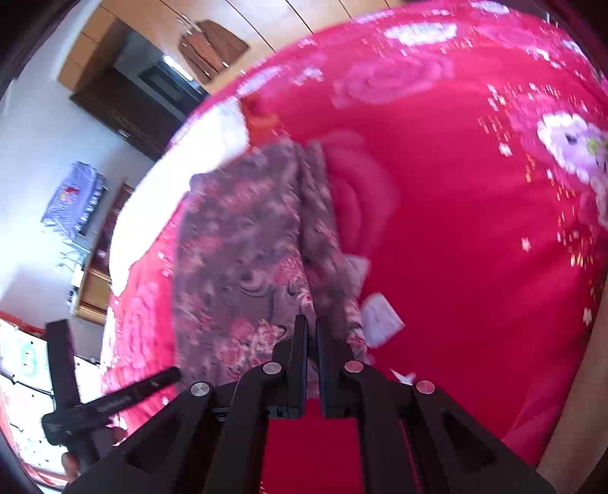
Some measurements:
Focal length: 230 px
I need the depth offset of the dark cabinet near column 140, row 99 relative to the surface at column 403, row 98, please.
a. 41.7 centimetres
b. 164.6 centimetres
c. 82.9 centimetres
b. 164.6 centimetres
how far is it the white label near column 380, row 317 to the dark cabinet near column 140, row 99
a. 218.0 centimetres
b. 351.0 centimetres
b. 351.0 centimetres
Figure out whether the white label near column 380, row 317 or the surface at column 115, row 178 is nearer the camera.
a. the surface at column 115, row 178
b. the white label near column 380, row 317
b. the white label near column 380, row 317
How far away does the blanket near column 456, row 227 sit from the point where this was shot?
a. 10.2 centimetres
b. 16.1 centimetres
b. 16.1 centimetres
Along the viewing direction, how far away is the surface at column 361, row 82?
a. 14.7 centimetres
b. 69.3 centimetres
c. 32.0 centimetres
c. 32.0 centimetres
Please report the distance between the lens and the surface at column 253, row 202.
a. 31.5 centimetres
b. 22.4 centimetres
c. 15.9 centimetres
b. 22.4 centimetres
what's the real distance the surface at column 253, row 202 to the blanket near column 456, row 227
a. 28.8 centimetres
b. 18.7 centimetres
b. 18.7 centimetres
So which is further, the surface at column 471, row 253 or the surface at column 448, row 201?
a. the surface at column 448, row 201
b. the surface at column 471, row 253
a. the surface at column 448, row 201
